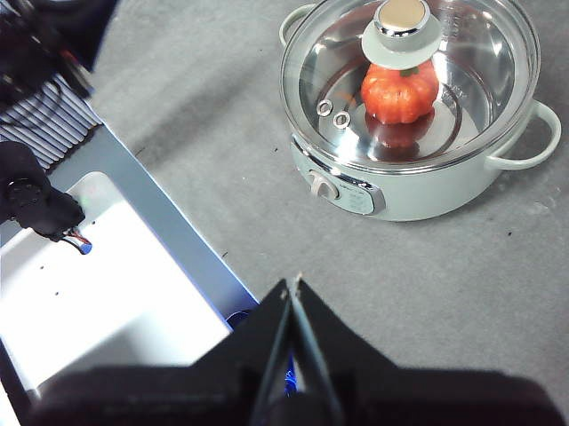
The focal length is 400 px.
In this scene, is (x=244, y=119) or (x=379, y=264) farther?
(x=244, y=119)

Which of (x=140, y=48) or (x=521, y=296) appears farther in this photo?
(x=140, y=48)

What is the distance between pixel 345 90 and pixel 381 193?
0.180 m

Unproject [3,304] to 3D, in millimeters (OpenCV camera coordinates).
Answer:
(-395, 128, 550)

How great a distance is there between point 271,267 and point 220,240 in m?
0.079

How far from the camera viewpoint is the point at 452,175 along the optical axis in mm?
357

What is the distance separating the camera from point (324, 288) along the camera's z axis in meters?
0.461

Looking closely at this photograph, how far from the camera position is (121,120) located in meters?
0.630

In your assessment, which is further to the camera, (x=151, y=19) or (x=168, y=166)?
(x=151, y=19)

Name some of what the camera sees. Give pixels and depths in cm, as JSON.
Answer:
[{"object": "pumpkin", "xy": [400, 93], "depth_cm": 41.7}, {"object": "pot", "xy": [418, 190], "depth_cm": 37.2}, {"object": "table", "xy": [214, 133], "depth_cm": 58.1}, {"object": "lid", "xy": [462, 80], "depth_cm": 45.4}]

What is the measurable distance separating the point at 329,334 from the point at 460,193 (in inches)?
13.64

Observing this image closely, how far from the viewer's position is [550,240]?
1.399 feet

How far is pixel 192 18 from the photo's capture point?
685 mm

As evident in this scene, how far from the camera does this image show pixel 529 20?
36.9 centimetres

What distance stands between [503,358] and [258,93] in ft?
1.492

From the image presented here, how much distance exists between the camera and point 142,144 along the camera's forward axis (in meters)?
0.602

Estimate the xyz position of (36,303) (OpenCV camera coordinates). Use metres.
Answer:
(-0.341, 0.123, 0.539)

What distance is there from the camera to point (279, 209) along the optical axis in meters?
0.512
